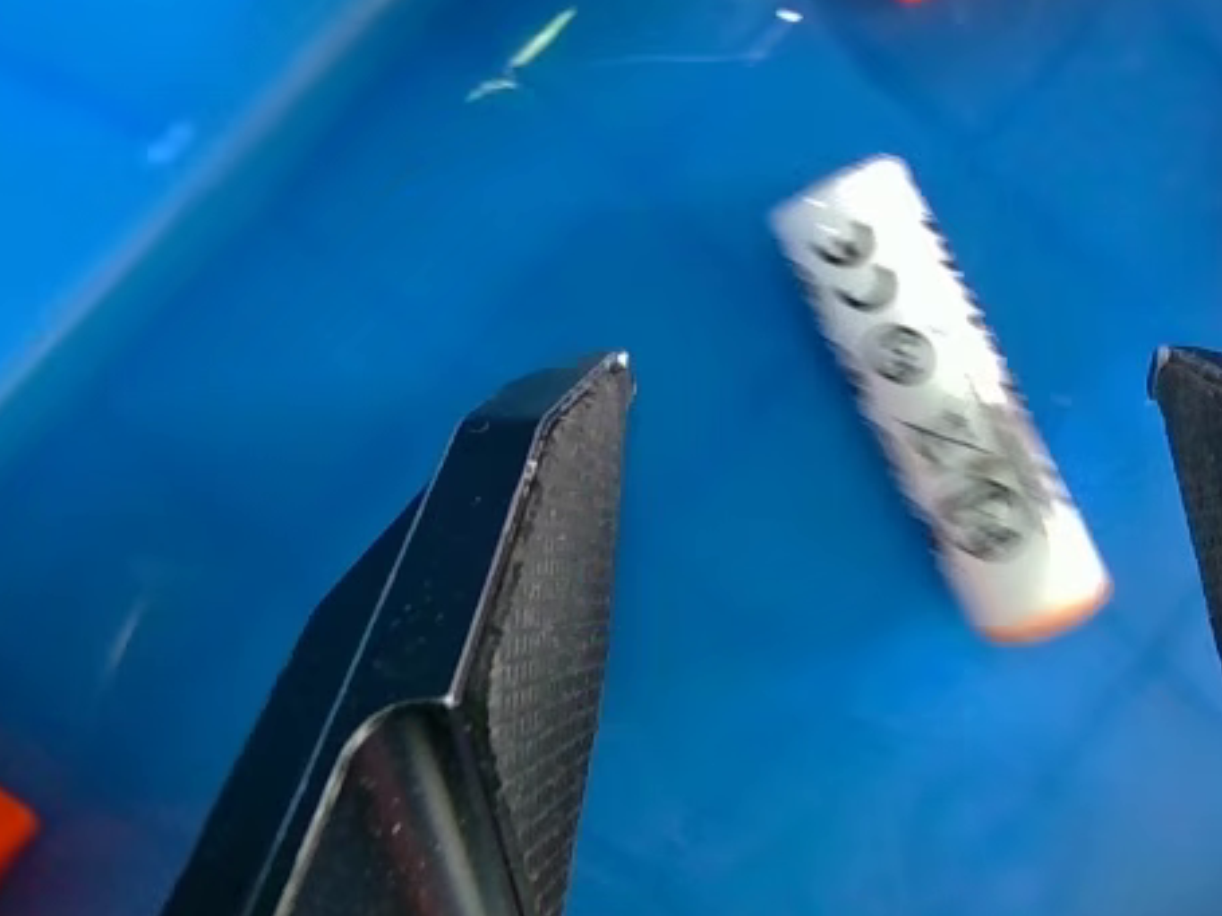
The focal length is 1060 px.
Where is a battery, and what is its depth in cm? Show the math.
Location: (860, 237)
Opposite edges: (829, 178), (1056, 632)
Size in the image = √((1056 - 829)² + (632 - 178)²) = 508 px
Actual size ≈ 5.7 cm
Depth = focal length · actual size / size in the image = 1060 · 5.7 / 508 = 11.9 cm
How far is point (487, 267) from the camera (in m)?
0.12
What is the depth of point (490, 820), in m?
0.06
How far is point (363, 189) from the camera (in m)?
0.11
